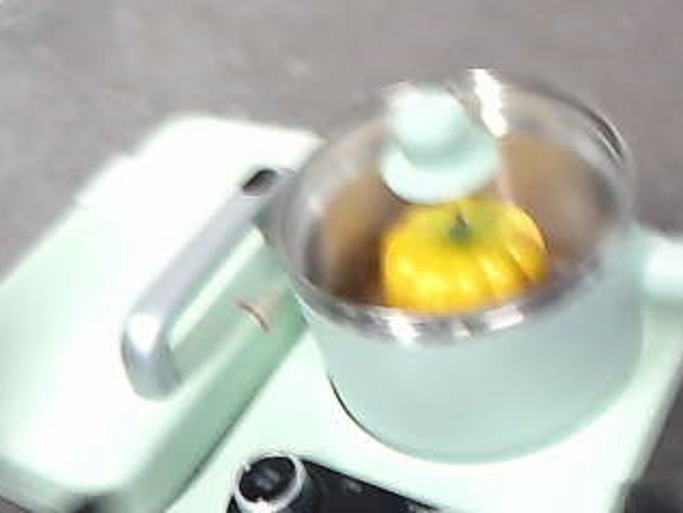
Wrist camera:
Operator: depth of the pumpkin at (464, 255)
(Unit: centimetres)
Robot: 45.7 cm
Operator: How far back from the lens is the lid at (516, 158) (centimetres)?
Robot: 46.4 cm
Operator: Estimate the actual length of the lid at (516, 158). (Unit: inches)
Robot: 6.1 in
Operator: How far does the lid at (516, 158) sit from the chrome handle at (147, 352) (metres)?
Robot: 0.195 m
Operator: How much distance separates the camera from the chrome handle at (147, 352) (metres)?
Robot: 0.444 m
